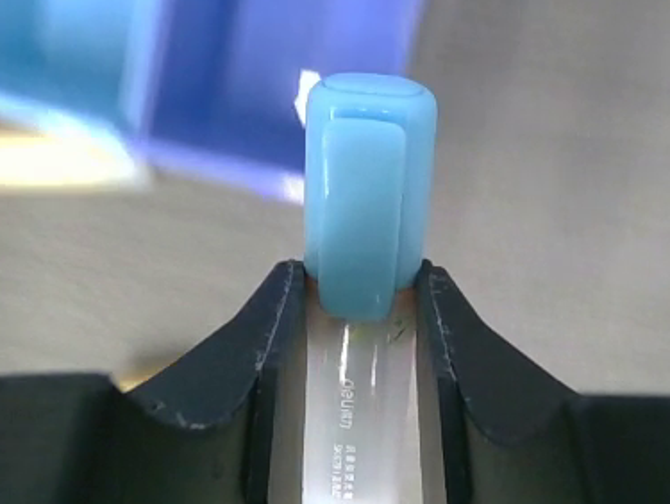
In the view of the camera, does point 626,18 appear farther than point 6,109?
Yes

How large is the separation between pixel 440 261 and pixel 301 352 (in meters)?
0.171

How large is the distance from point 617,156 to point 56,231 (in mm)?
232

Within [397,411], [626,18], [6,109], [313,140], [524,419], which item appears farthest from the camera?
[626,18]

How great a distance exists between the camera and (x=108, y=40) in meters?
0.273

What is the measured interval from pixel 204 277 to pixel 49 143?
81 mm

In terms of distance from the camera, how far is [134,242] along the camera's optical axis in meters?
0.299

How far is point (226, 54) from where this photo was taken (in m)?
0.265

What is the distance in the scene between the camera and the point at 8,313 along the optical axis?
31.7cm

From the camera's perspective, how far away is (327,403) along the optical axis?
145 millimetres

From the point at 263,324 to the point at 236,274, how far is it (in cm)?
19.1

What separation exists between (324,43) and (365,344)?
155 mm

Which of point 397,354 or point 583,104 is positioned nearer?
point 397,354

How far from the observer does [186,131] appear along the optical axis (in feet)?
0.825

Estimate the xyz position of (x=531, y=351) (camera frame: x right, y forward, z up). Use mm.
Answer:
(80, 285, -40)

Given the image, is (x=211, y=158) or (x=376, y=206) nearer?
(x=376, y=206)

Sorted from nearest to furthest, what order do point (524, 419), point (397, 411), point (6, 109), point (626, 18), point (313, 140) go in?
point (524, 419) < point (313, 140) < point (397, 411) < point (6, 109) < point (626, 18)

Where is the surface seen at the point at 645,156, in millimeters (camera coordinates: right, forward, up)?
(119, 258, 36)

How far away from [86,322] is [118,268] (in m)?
0.029

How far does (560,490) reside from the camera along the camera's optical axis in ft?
0.152

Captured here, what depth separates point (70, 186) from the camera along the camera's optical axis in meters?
0.297

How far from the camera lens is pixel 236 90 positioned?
270 mm

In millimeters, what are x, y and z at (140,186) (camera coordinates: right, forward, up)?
(-80, 292, 27)
